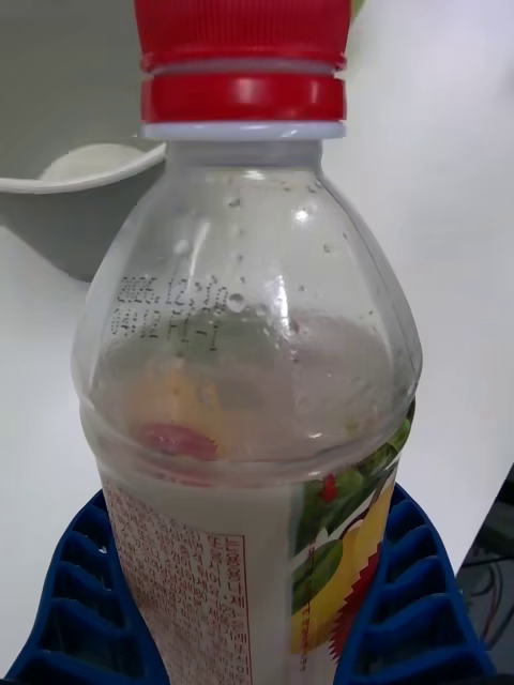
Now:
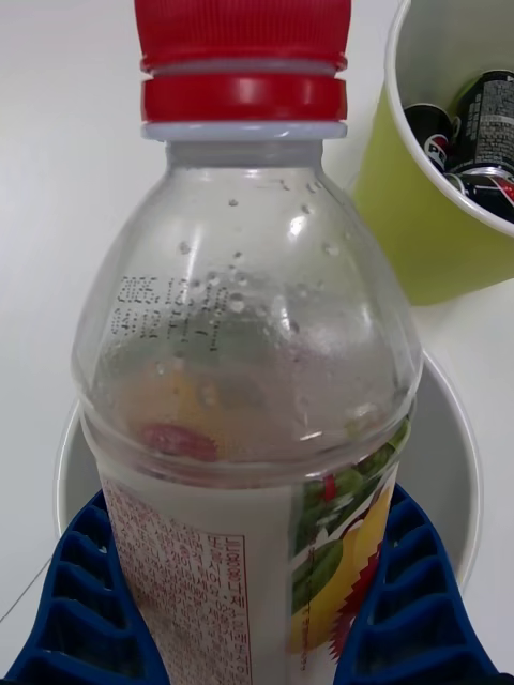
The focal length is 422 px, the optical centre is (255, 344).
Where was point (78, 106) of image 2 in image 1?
out of view
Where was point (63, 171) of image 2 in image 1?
out of view
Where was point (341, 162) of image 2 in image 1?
out of view
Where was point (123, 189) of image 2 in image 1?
out of view
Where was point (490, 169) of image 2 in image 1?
out of view
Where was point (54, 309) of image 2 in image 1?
out of view
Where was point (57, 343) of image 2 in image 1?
out of view
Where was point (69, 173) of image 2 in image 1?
out of view
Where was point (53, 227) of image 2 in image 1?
out of view
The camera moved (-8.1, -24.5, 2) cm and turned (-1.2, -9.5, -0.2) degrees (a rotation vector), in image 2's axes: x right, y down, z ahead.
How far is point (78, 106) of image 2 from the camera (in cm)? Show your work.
Same point in image 1: out of view, so can't triangulate
Depth by eye ≈ 44.8 cm
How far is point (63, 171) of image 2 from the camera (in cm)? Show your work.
Same point in image 1: out of view, so can't triangulate
Depth by eye ≈ 43.5 cm
